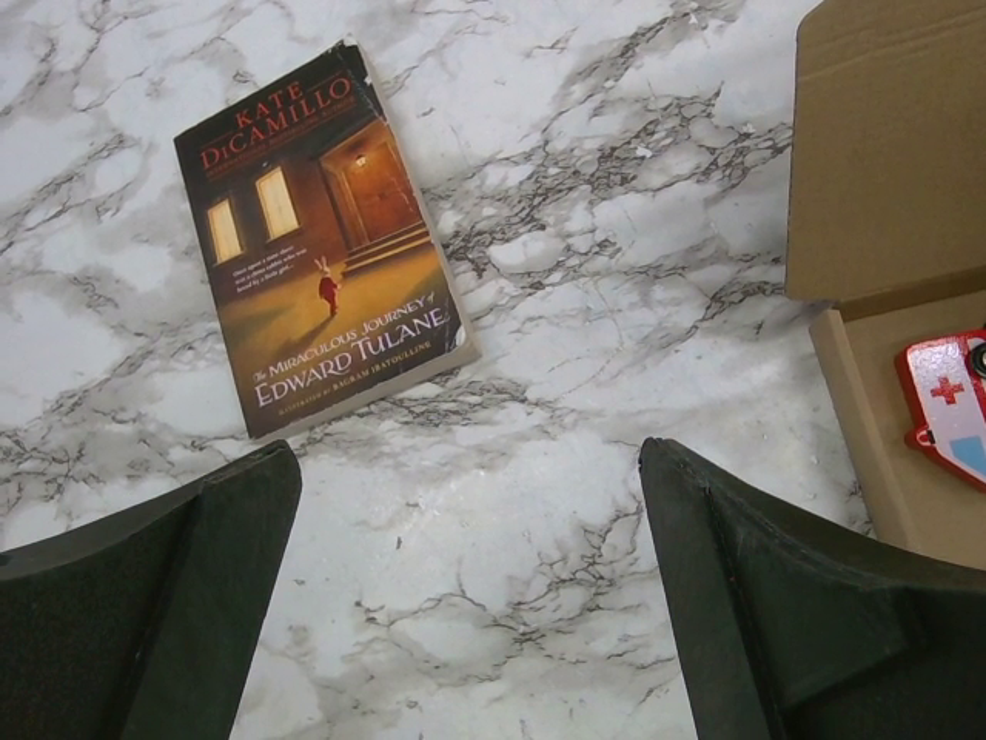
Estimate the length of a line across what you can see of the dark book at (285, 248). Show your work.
True size ≈ 12.9 cm
Edge pixels: (208, 277), (421, 199)
Size in pixels = √((421 - 208)² + (277 - 199)²) = 227 px
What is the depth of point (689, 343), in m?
0.299
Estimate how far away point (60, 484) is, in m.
0.340
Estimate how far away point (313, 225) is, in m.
0.327
